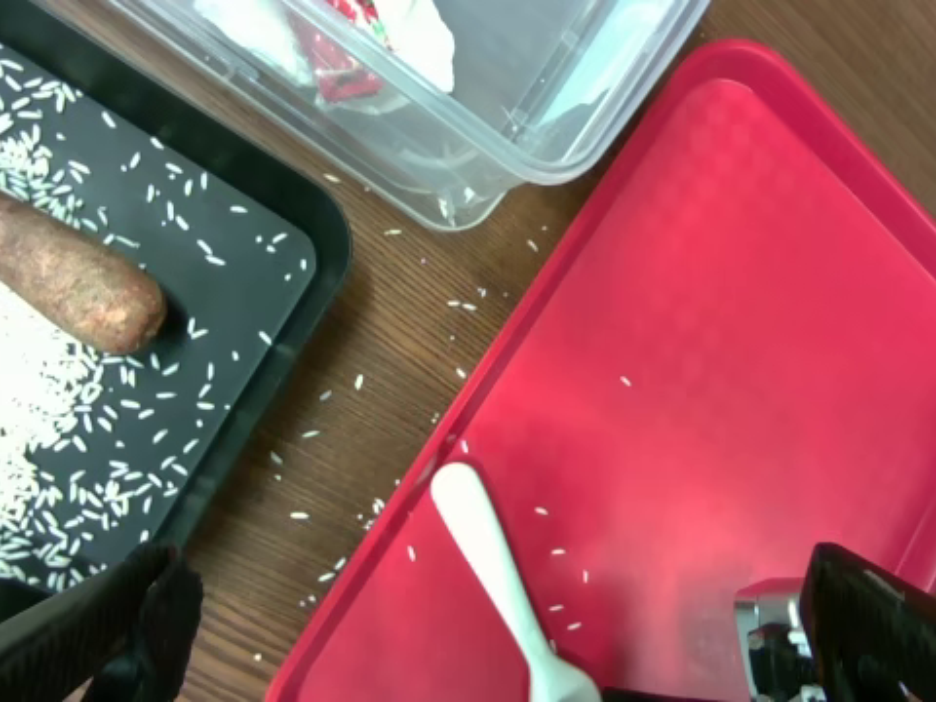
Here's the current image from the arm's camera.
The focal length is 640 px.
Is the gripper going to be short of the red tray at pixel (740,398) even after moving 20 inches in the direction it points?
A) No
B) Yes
A
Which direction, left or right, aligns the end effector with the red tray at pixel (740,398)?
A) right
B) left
A
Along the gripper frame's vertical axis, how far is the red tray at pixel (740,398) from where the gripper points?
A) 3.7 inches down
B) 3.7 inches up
A
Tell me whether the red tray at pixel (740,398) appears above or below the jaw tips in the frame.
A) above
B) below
A
